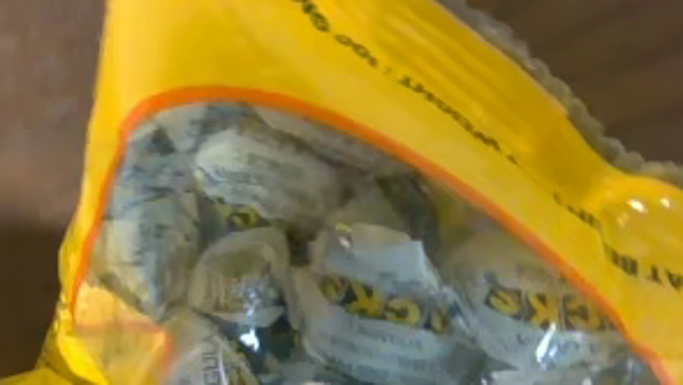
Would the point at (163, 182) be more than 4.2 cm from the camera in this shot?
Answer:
Yes
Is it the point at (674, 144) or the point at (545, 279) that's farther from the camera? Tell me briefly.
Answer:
Probably the point at (674, 144).
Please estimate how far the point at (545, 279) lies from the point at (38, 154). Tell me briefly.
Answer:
Roughly 8.5 cm in a straight line.
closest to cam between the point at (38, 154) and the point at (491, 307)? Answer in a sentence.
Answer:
That's the point at (491, 307).
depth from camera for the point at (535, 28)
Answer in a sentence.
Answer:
Its depth is about 11.8 cm.
